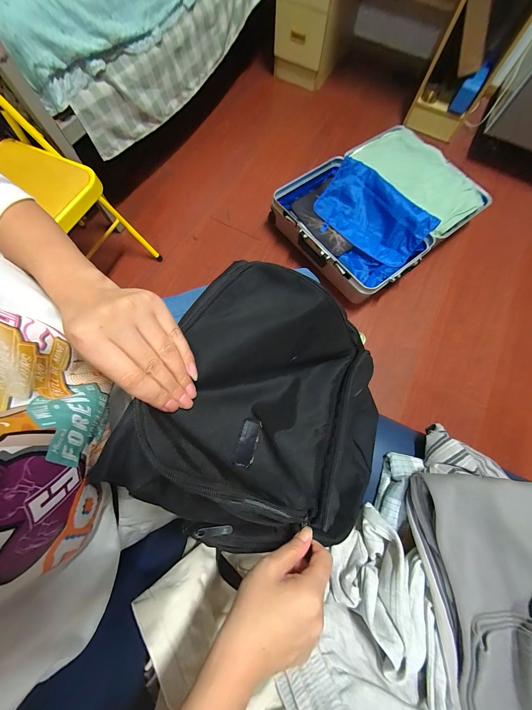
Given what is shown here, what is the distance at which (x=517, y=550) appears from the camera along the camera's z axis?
0.385m

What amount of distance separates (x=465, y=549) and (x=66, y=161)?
4.563ft

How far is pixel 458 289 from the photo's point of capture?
1217 millimetres

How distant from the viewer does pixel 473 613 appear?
13.94 inches

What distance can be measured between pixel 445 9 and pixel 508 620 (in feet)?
9.209

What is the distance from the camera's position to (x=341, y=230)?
3.801 ft

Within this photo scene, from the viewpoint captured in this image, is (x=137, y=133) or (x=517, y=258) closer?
(x=137, y=133)

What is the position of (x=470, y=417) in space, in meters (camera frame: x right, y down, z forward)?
(0.835, 0.256, 0.982)

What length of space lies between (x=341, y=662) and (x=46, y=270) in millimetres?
598

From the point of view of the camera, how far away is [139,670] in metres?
0.329

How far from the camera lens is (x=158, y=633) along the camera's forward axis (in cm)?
29.7

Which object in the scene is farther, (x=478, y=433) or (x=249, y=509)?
(x=478, y=433)

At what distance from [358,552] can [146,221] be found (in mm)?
1524

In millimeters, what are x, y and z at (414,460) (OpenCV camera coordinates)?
(301, 212, 486)

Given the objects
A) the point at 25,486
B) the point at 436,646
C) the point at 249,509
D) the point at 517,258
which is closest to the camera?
the point at 25,486

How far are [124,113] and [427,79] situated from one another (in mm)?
1448

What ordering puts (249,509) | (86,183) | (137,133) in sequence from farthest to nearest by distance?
1. (137,133)
2. (86,183)
3. (249,509)

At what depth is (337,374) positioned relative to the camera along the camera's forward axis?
0.376 metres

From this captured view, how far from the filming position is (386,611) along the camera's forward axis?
336 millimetres

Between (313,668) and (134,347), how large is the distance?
0.471 m

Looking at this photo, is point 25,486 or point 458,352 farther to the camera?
point 458,352

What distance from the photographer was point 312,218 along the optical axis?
3.870 ft

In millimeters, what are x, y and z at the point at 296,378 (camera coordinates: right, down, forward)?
(43, 33, 343)
